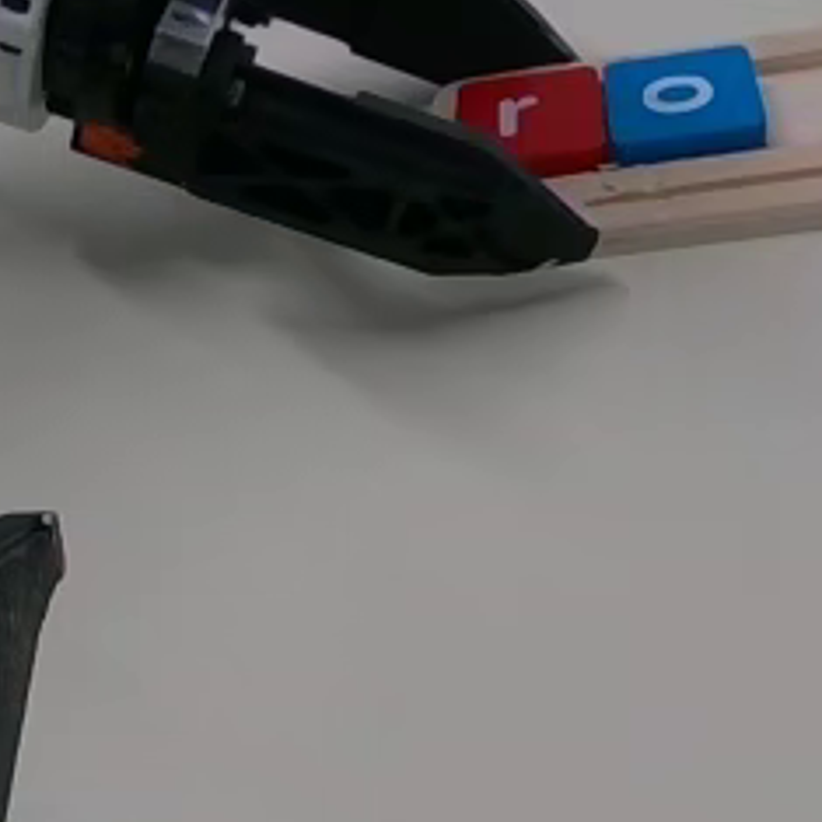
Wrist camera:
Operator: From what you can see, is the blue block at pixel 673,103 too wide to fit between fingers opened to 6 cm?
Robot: nope
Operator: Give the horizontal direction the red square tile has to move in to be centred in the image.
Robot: left
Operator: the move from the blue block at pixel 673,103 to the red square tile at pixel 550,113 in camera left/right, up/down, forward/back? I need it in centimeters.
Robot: 2.6 to the left; 0.1 down; 0.6 forward
